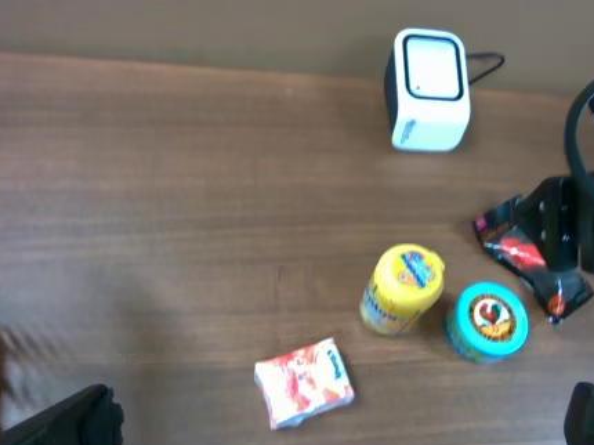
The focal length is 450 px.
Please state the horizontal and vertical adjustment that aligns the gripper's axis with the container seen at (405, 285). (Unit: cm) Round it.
5 cm right and 11 cm down
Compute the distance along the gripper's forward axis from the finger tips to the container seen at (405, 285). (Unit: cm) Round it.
24 cm
